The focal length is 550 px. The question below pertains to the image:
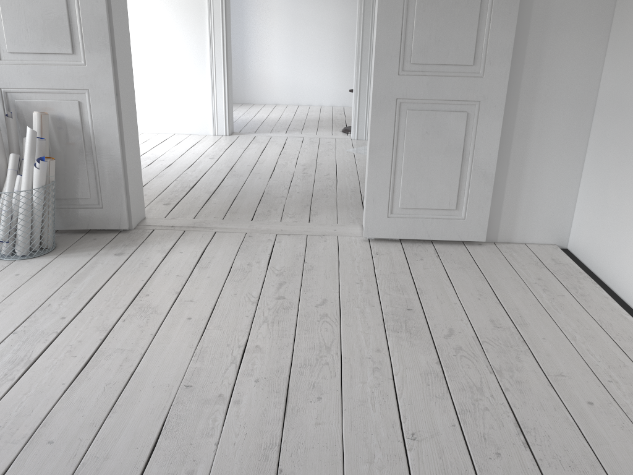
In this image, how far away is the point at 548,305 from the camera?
7.70 ft

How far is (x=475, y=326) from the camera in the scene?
2166mm

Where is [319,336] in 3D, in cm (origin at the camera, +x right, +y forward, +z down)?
(1, 206, 38)

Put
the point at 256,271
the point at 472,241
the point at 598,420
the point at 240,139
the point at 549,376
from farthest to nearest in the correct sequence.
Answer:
the point at 240,139 > the point at 472,241 > the point at 256,271 > the point at 549,376 > the point at 598,420

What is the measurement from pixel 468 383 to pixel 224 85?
185 inches

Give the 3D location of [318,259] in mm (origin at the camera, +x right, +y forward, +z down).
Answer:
(8, 2763, 120)

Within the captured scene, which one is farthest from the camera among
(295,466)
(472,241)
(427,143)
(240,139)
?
(240,139)

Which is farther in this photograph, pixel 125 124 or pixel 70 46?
pixel 125 124

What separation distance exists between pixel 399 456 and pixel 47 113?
7.64 feet

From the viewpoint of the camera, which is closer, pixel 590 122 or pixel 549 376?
pixel 549 376

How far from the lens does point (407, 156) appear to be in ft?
9.33

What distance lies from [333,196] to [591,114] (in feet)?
5.50

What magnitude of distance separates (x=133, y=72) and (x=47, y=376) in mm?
4628

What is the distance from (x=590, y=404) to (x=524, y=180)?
1.49 meters

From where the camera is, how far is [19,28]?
103 inches

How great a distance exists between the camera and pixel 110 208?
9.79 feet

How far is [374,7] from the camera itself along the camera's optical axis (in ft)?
17.9

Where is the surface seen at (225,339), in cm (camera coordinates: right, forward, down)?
(-34, 202, 38)

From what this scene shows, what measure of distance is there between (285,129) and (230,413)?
16.7 ft

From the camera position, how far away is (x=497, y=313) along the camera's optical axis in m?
2.28

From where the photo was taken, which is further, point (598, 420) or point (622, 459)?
point (598, 420)

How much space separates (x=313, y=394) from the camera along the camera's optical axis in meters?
1.73

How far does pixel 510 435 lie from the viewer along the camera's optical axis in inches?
62.1
